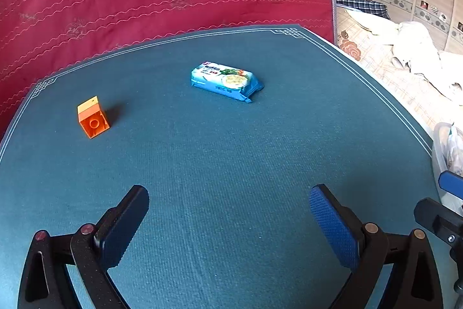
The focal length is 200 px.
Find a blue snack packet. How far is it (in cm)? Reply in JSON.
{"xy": [237, 83], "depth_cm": 24.1}
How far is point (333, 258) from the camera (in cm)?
12.1
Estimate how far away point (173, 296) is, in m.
0.104
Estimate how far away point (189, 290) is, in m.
0.109
